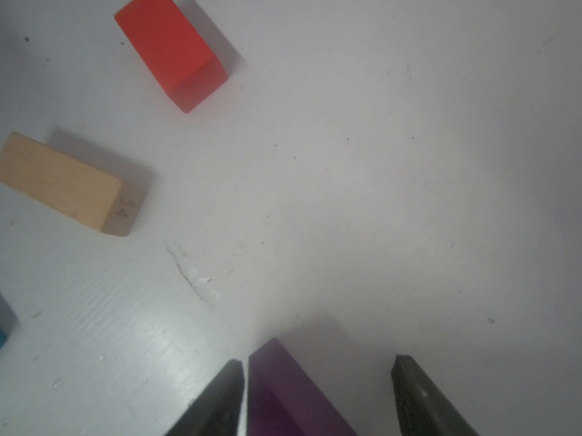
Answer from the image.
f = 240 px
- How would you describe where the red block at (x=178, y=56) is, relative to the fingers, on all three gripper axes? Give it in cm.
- Left 5.8cm, up 10.1cm, forward 7.2cm.
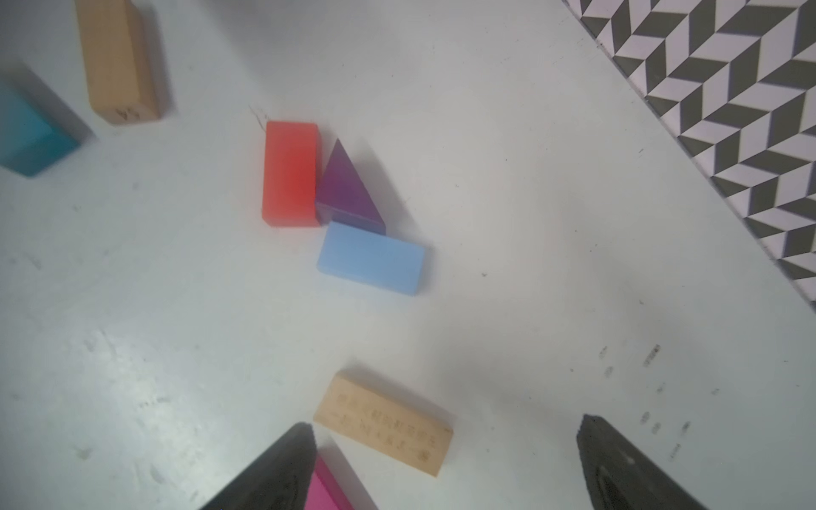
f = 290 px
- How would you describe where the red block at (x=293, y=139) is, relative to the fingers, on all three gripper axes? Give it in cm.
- Left 7.7cm, up 7.1cm, forward 12.1cm.
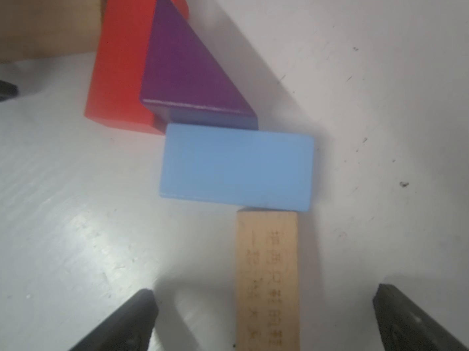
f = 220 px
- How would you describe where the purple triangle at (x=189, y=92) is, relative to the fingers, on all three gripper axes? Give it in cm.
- Left 2.2cm, up 7.4cm, forward 2.0cm.
